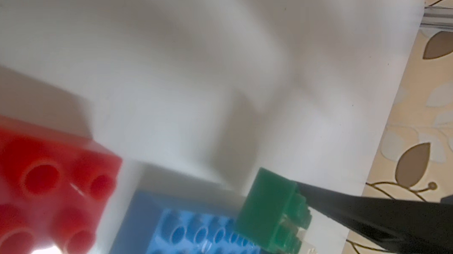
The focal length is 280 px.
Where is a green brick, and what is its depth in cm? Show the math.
Pixel: (273, 215)
Endpoints: (262, 247), (291, 181)
Apparent span = sqrt((291 - 262)**2 + (247 - 181)**2) = 72 px
Real span ~ 3.3 cm
Depth = focal length * real span / apparent span = 280 * 3.3 / 72 = 12.8 cm
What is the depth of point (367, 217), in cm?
14.3
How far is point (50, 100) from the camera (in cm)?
8.5
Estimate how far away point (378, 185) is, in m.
0.683
